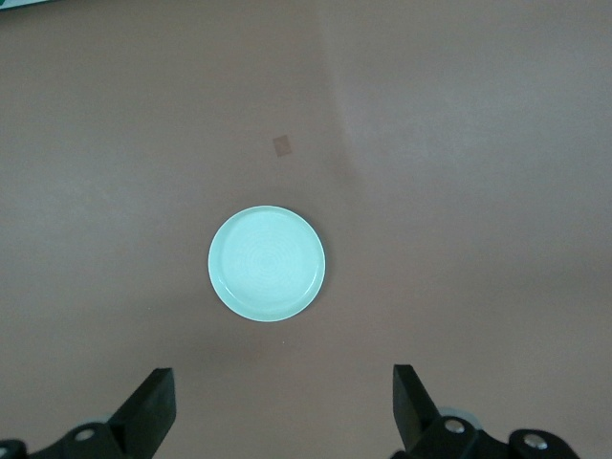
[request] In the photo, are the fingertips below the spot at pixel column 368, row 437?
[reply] No.
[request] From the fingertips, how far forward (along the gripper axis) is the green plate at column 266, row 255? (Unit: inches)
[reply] Looking down the gripper's axis, the fingertips are behind the green plate at column 266, row 255 by 17.2 in.
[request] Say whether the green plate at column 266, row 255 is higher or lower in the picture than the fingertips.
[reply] The green plate at column 266, row 255 is higher in the picture.
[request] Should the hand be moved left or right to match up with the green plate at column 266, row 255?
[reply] To bring the tool in line with the green plate at column 266, row 255, nudge it left.
